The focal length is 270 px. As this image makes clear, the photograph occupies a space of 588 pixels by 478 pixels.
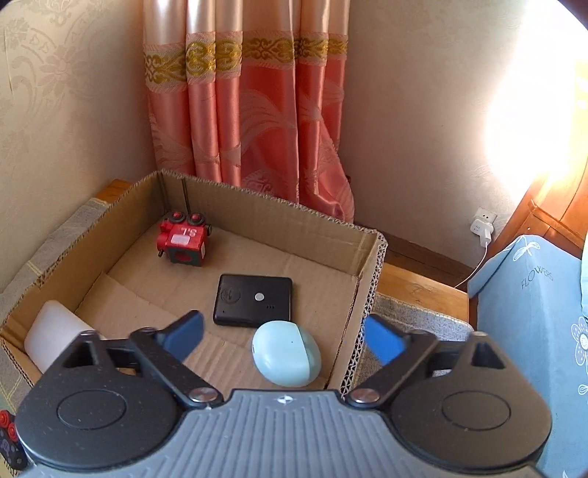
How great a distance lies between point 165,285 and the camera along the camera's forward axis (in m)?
0.249

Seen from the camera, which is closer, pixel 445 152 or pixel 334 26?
pixel 334 26

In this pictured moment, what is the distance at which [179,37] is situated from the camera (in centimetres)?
27.0

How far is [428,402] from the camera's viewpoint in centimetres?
5.0

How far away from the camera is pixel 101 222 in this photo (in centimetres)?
22.4

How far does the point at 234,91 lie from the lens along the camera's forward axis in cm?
37.2

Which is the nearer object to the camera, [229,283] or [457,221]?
[229,283]

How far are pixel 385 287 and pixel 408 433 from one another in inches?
10.00

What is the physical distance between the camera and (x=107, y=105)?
321 millimetres

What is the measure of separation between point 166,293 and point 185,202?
0.351 feet

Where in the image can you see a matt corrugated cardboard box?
(368,272)

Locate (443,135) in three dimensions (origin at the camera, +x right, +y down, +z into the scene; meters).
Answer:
(0.498, -0.368, 0.701)

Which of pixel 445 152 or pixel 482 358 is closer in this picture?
pixel 482 358

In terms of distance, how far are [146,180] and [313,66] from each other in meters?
0.426

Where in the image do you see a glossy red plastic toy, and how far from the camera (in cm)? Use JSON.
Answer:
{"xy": [182, 241], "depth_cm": 24.9}

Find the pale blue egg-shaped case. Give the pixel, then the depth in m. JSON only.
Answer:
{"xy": [285, 353], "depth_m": 0.188}

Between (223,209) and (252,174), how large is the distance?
38.7 cm

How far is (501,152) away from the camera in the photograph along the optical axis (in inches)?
24.92

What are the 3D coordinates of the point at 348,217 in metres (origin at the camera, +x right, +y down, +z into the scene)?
(0.198, -0.109, 0.837)

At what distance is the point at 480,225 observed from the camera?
80.8cm
